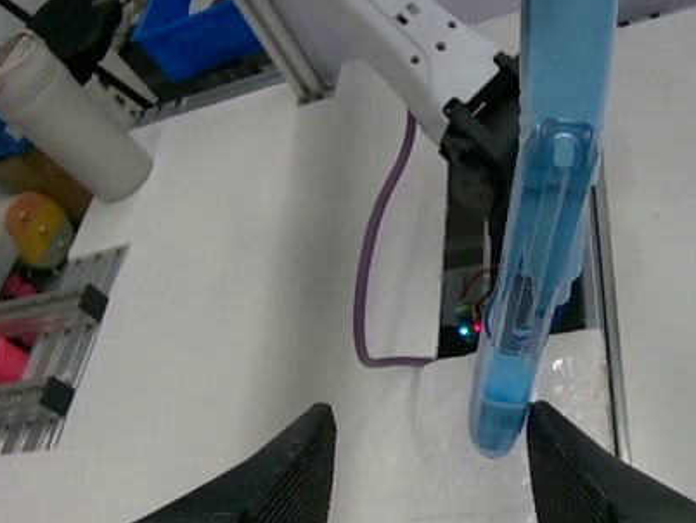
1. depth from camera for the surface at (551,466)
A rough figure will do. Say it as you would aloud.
Eleven centimetres.
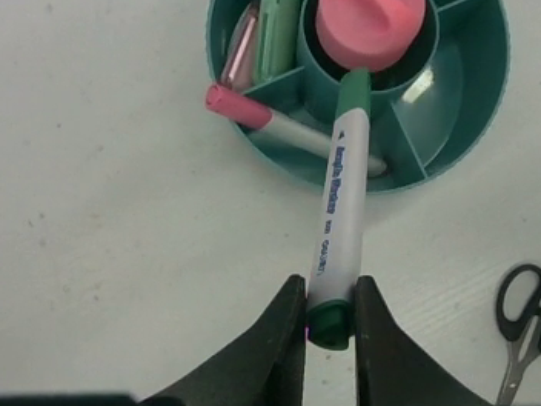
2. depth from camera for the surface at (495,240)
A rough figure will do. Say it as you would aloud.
Thirty-seven centimetres.
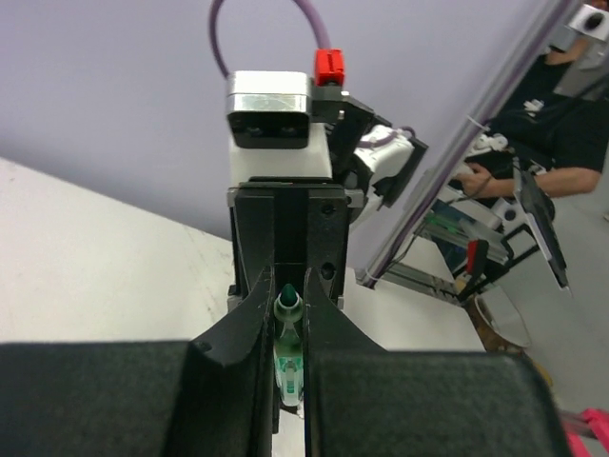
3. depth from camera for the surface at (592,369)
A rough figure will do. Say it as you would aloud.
Two hundred one centimetres.
